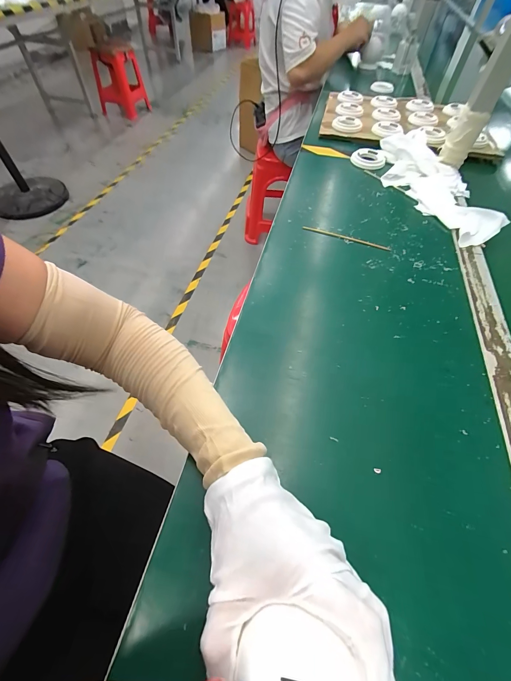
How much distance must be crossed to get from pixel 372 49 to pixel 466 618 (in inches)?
68.20

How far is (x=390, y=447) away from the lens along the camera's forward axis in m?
0.282

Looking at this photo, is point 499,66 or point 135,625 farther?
point 499,66

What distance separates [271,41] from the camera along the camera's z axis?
1.018 metres

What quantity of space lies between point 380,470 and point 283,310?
0.693 ft

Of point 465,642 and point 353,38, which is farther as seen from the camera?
point 353,38

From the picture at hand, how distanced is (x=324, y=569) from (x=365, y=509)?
0.338 feet

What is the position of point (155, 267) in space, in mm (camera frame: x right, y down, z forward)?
(-593, -433, 1715)

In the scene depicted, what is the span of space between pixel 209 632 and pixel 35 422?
0.360 metres

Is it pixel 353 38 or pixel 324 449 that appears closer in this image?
pixel 324 449

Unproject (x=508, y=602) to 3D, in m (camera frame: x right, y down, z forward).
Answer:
(0.191, 0.198, 0.217)

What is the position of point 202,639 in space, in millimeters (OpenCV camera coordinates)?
(-29, 167, 160)

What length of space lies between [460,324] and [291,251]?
0.257m

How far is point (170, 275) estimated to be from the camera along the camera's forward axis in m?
1.681

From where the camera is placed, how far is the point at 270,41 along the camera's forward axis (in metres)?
1.015

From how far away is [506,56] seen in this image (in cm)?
50.9

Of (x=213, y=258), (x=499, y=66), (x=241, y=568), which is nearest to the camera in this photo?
(x=241, y=568)

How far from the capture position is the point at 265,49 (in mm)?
1055

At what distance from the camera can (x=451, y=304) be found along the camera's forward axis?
0.401 m

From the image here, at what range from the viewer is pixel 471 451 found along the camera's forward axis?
284mm

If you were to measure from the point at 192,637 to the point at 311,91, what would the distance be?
63.83 inches

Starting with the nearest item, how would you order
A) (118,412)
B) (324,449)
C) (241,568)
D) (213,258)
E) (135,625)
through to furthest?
(241,568) → (135,625) → (324,449) → (118,412) → (213,258)

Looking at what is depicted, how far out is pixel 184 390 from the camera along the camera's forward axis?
0.836 feet
